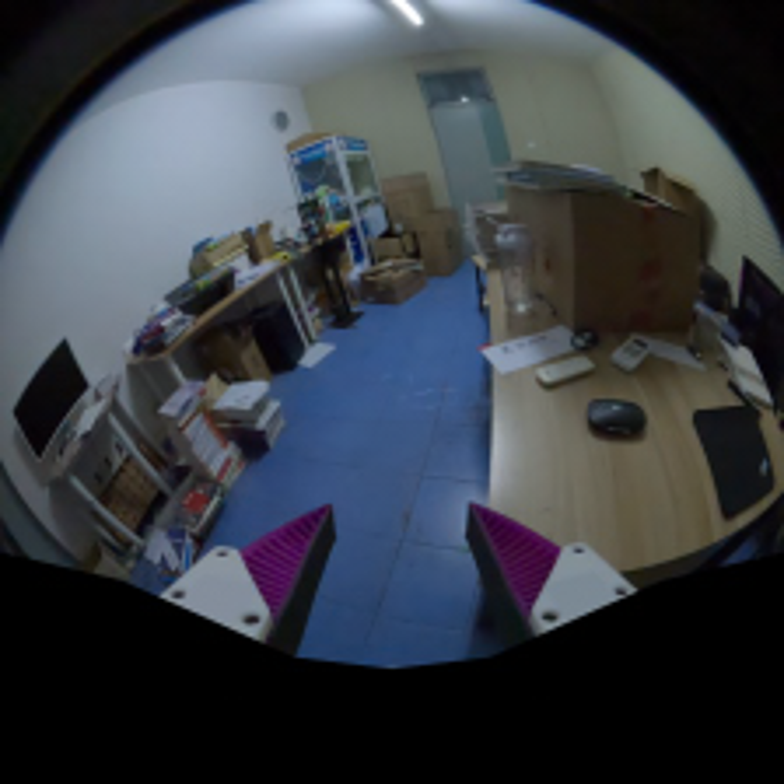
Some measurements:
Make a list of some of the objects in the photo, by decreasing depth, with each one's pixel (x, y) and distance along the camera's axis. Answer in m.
1. large cardboard box: [439, 232]; 2.752 m
2. large cardboard box: [407, 197]; 2.692 m
3. large cardboard box: [390, 281]; 2.561 m
4. white paper sheet: [323, 351]; 2.292 m
5. black trash bin: [274, 330]; 1.989 m
6. large cardboard box: [232, 355]; 1.800 m
7. stack of books: [194, 432]; 1.204 m
8. clear plastic bottle: [516, 243]; 0.555 m
9. white paper sheet: [516, 355]; 0.551 m
10. stack of books: [516, 173]; 0.468 m
11. white remote control: [579, 365]; 0.466 m
12. white remote control: [631, 355]; 0.444 m
13. black computer mouse: [621, 418]; 0.343 m

